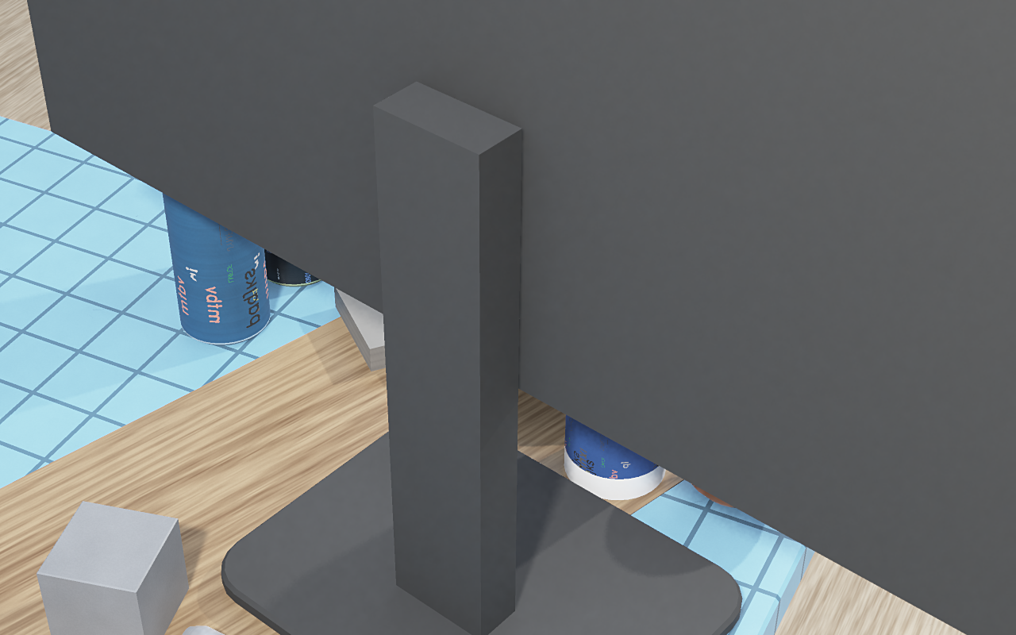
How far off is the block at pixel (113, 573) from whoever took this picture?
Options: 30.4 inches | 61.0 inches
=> 30.4 inches
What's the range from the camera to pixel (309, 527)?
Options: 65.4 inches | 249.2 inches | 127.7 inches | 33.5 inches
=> 33.5 inches
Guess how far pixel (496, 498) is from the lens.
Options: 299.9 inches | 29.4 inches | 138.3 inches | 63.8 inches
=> 29.4 inches
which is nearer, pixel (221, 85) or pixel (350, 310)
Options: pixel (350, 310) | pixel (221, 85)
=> pixel (221, 85)
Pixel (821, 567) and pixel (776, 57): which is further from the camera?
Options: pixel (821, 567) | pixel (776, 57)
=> pixel (821, 567)
